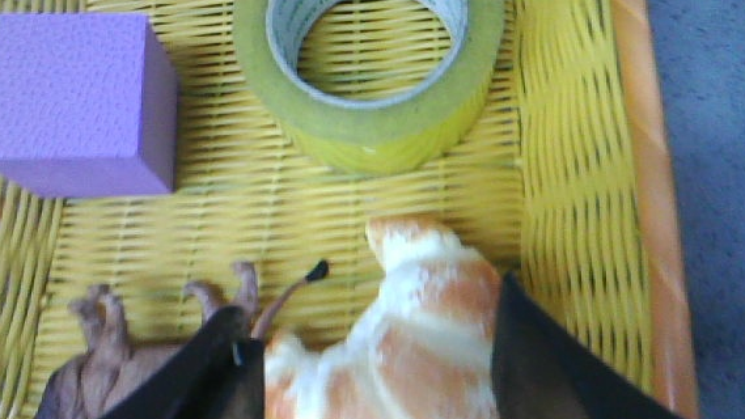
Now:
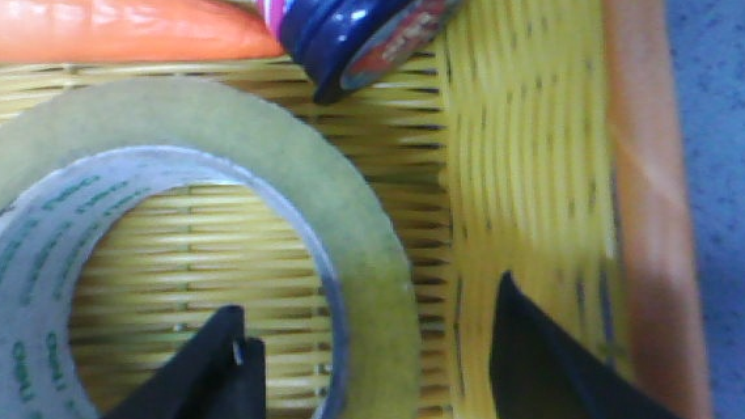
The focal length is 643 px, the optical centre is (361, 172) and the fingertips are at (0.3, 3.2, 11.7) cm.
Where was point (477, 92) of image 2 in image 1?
out of view
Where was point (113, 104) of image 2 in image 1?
out of view
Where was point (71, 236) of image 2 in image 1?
[306, 5]
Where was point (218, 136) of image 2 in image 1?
out of view
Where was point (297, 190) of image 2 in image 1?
out of view
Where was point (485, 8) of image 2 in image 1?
out of view
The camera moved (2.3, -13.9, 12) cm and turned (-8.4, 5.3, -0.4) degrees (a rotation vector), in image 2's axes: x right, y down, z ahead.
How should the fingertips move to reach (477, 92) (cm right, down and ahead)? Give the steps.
Match in image 1: out of view, so can't triangulate
Depth by eye ≈ 16.9 cm
Right of the camera = (x - centre x) · depth / focal length = (477 - 361) · 16.9 / 643 = 3.0 cm
Down from the camera = (y - centre y) · depth / focal length = (92 - 172) · 16.9 / 643 = -2.1 cm
From the fingertips = (right, down, depth) - fingertips = (3.0, -2.1, 16.9) - (0.3, 3.2, 11.7) = (2.7, -5.3, 5.2) cm
Would the fingertips close on that exact spot? no
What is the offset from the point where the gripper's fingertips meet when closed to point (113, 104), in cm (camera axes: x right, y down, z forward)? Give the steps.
Match in image 1: out of view, so can't triangulate
Depth by eye ≈ 13.8 cm
Right of the camera = (x - centre x) · depth / focal length = (113 - 361) · 13.8 / 643 = -5.3 cm
Down from the camera = (y - centre y) · depth / focal length = (104 - 172) · 13.8 / 643 = -1.5 cm
From the fingertips = (right, down, depth) - fingertips = (-5.3, -1.5, 13.8) - (0.3, 3.2, 11.7) = (-5.6, -4.7, 2.1) cm
Would the fingertips close on that exact spot? no
